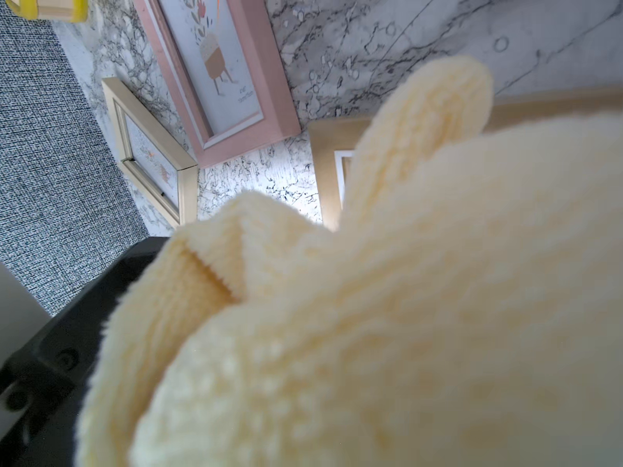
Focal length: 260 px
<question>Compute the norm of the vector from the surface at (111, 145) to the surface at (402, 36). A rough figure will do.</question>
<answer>about 64 centimetres</answer>
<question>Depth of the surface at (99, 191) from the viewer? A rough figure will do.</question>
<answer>about 63 centimetres</answer>
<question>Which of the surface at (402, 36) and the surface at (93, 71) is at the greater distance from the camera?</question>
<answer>the surface at (93, 71)</answer>
